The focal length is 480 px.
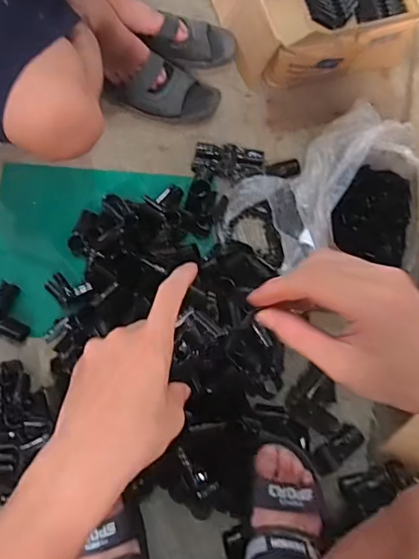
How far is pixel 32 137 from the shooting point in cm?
51.9

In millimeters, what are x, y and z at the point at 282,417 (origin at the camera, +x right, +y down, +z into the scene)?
(104, 197, 747)

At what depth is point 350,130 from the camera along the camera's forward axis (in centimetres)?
80.4

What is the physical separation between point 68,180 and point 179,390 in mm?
571

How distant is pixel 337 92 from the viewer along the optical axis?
0.917 metres

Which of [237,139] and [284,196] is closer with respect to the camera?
[284,196]

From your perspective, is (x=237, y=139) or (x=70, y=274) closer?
(x=70, y=274)

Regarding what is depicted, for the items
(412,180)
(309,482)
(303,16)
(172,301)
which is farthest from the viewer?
(303,16)

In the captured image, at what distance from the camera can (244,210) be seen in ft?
2.819

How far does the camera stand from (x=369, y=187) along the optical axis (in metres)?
0.842

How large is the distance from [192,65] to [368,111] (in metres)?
0.337

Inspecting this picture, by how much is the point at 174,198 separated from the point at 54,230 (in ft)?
0.739

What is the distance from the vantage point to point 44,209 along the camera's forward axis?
32.84 inches

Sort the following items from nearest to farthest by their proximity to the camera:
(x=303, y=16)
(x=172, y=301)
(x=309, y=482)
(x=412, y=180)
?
(x=172, y=301) → (x=309, y=482) → (x=412, y=180) → (x=303, y=16)

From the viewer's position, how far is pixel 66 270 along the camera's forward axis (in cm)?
82.7

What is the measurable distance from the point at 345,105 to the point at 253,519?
0.724m

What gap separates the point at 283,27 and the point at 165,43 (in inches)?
9.15

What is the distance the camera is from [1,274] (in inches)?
31.48

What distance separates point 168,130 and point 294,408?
1.745 feet

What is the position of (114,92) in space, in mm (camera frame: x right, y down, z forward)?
(-186, -367, 880)

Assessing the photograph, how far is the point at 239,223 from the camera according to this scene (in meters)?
0.860

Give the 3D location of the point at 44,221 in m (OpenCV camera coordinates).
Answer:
(-0.299, -0.107, 0.833)

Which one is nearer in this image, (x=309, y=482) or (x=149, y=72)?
(x=309, y=482)
